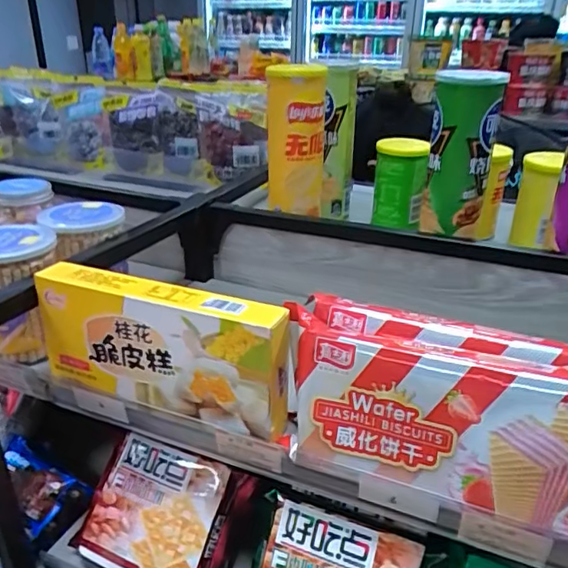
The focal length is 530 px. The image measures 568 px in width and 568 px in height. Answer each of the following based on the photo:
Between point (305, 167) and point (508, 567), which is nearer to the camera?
point (508, 567)

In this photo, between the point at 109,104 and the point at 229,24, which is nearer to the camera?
the point at 109,104

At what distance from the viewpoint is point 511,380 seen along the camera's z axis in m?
0.33

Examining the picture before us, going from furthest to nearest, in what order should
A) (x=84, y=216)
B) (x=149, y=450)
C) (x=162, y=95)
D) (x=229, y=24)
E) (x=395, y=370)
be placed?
(x=229, y=24), (x=162, y=95), (x=84, y=216), (x=149, y=450), (x=395, y=370)

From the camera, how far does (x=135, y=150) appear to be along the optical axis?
0.89 meters

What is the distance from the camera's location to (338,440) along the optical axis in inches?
15.00

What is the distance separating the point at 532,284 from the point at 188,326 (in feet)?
1.17

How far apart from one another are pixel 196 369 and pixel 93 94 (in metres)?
0.67

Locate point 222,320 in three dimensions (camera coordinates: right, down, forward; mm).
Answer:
(-44, 26, 378)

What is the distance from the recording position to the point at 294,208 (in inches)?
25.24

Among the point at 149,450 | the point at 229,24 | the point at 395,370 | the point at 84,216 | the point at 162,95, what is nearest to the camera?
the point at 395,370

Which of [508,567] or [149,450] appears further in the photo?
[149,450]

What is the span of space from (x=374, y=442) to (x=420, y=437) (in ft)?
0.11

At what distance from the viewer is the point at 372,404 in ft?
1.20

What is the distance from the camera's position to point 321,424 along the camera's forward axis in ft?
1.25

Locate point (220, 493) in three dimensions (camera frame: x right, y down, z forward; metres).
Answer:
(-0.057, 0.189, 0.483)

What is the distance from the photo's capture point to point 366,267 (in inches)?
23.88

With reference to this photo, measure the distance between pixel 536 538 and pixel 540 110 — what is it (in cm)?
146.6

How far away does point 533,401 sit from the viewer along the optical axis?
0.33 metres

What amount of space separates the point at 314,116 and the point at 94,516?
461 millimetres

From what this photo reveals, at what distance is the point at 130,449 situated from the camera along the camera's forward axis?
519mm

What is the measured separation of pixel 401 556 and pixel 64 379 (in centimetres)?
31.5

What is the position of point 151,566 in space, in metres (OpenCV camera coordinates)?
(-0.117, 0.250, 0.472)
